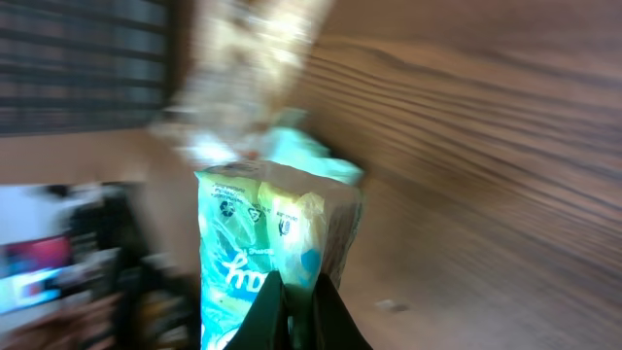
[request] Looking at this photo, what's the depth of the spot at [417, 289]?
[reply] 174 mm
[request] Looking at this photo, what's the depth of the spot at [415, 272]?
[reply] 174 mm
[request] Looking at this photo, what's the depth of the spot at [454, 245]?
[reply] 156 mm
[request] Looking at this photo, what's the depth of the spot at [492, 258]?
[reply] 143 mm
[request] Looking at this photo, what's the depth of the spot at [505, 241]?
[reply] 138 mm
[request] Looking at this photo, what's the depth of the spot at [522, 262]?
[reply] 134 mm
